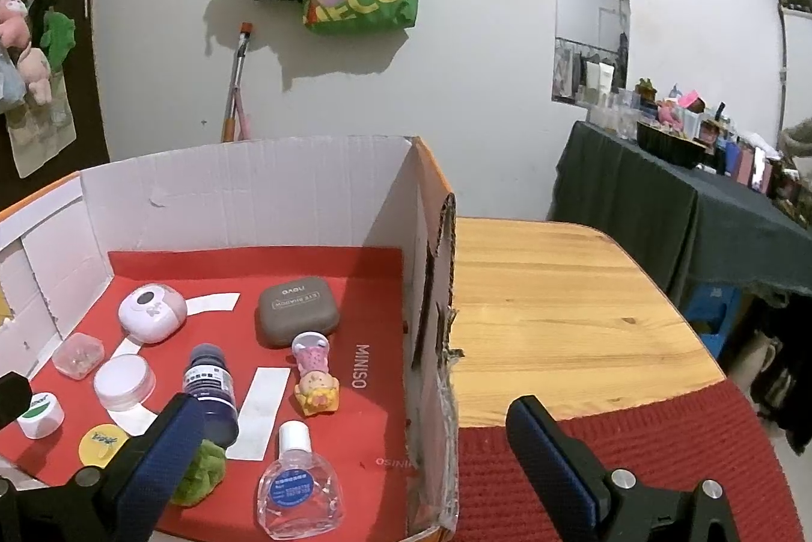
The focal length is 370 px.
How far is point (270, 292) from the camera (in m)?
0.24
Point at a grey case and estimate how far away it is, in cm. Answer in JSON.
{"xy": [297, 306], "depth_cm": 22.3}
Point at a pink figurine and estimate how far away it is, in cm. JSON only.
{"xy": [317, 390], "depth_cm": 16.9}
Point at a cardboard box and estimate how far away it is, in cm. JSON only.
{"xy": [374, 192], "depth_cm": 24.1}
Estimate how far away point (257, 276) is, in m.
0.28
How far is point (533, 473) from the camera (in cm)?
8.3
